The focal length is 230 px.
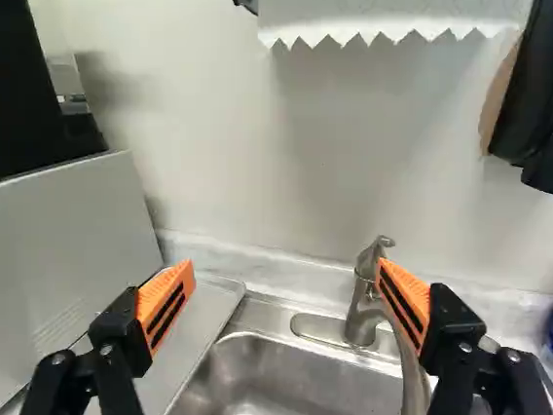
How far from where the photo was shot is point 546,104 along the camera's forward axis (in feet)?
0.785

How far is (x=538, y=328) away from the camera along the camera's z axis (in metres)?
0.390

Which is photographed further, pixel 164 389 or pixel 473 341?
pixel 164 389

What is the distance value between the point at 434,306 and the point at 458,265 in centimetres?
41.5

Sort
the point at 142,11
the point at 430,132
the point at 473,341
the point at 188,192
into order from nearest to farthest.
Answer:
the point at 473,341
the point at 430,132
the point at 142,11
the point at 188,192

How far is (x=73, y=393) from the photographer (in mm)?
102

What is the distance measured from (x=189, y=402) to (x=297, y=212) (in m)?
0.380

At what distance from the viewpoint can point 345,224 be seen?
47.0cm

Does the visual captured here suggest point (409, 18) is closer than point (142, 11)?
Yes

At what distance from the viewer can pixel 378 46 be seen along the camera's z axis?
337mm

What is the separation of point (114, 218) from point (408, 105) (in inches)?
21.98

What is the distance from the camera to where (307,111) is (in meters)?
0.406

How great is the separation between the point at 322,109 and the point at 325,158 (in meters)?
0.083

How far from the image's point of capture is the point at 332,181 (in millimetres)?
443

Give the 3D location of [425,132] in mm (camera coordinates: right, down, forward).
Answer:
(235, -118, 361)

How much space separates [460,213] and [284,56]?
39.7 centimetres

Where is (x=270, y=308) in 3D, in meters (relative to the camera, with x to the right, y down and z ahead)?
(-0.014, 0.223, 0.509)

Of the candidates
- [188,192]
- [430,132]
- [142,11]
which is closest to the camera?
[430,132]

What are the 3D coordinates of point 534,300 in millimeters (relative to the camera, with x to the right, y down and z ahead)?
(463, 167, 389)

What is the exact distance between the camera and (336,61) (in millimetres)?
362

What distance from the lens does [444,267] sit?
43.9 centimetres

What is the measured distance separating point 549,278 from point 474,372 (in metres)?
0.501

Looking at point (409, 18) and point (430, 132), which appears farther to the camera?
point (430, 132)
